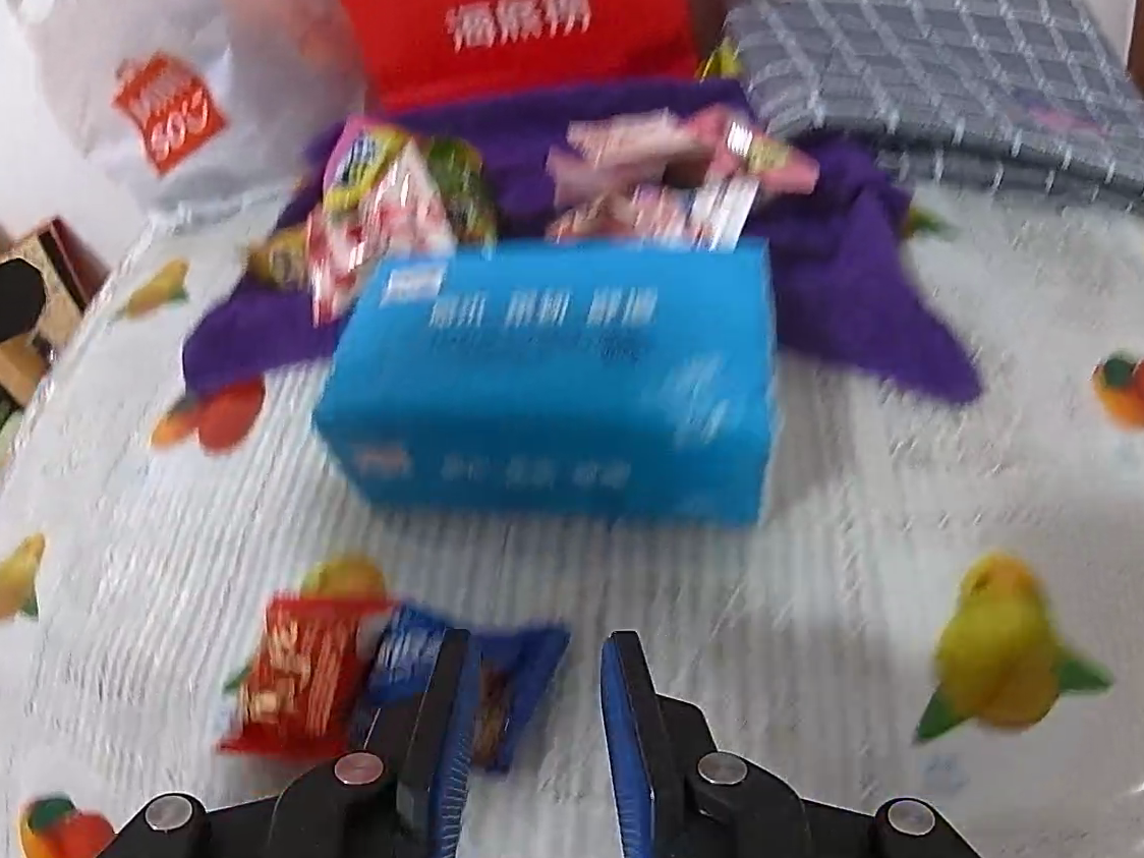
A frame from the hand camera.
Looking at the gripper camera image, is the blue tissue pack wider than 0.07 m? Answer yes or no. Yes
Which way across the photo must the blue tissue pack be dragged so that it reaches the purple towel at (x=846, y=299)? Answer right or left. Right
